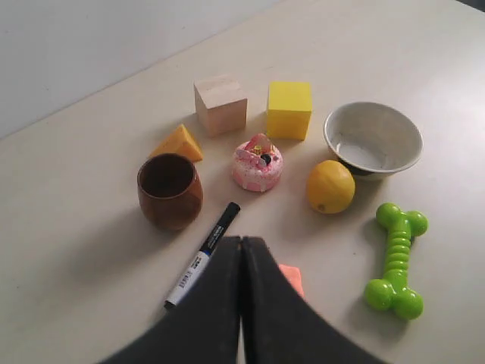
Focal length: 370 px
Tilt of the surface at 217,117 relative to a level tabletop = 87°
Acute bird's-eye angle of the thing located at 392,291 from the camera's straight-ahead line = 19°
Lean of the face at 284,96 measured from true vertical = 88°
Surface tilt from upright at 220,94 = 89°
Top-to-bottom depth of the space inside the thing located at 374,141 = 5.2 centimeters
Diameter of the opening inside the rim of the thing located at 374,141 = 11.5 centimeters
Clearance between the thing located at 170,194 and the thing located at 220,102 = 9.9 centimeters
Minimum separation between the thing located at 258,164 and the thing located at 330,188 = 3.7 centimeters
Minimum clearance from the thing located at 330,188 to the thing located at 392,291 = 3.7 centimeters
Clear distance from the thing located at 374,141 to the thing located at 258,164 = 6.5 centimeters
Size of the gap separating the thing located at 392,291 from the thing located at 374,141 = 3.1 centimeters
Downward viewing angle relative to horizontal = 54°
